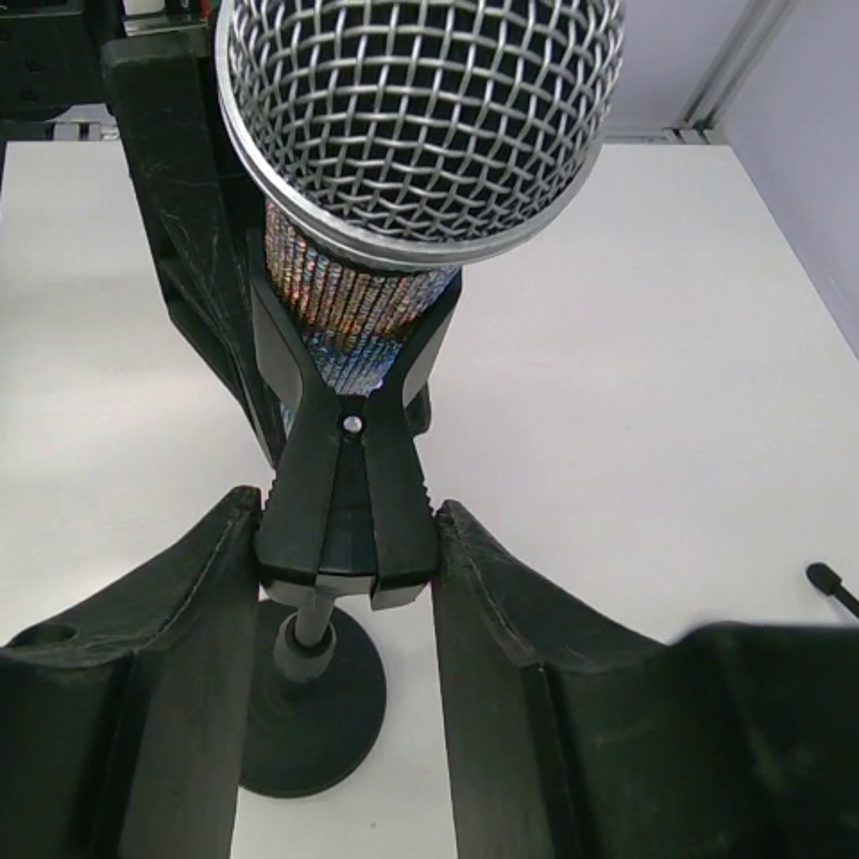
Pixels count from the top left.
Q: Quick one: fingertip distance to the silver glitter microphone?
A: 7.8 centimeters
